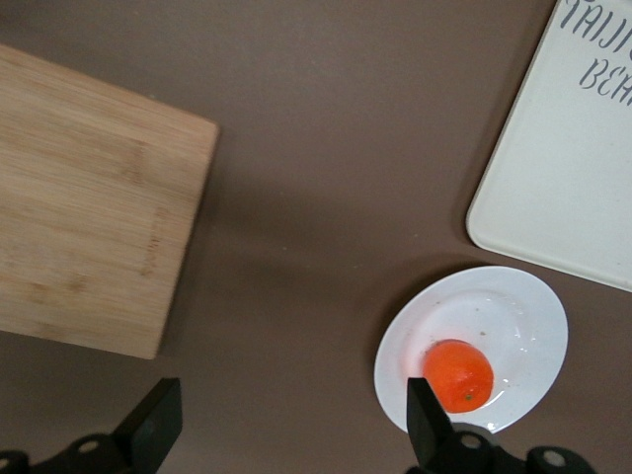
### Please estimate how far the orange lies ahead of the gripper tips along its pointing axis.
The axial distance from the jaws to the orange is 0.228m.

### Looking down the gripper's axis, how far ahead of the tips is the white plate @ column 497, row 308?
The fingertips would draw level with the white plate @ column 497, row 308 after a forward move of 0.269m.

### To get my fingers lined up with the white plate @ column 497, row 308, which way and how far do I move sideways?
I need to move sideways to line up with the white plate @ column 497, row 308, and the move is 0.213m to the right.

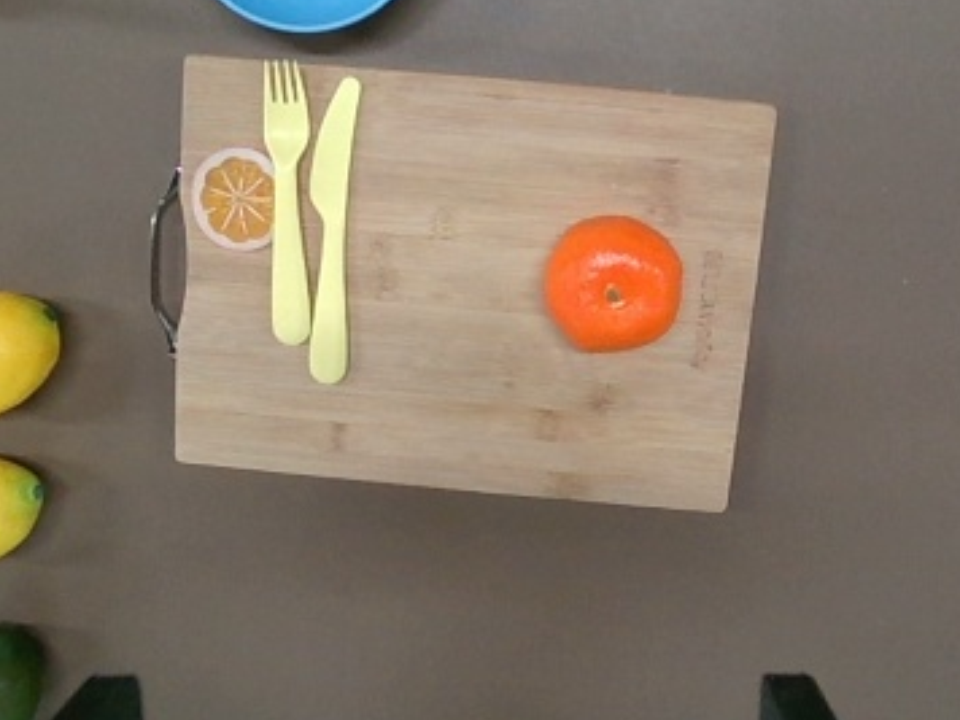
### Please estimate how far the orange @ column 610, row 284 lies ahead of the gripper tips along its pointing axis.
The axial distance from the jaws to the orange @ column 610, row 284 is 0.373m.

### To get my fingers lined up with the orange @ column 610, row 284, which way and how far do I move sideways?
I need to move sideways to line up with the orange @ column 610, row 284, and the move is 0.055m to the right.

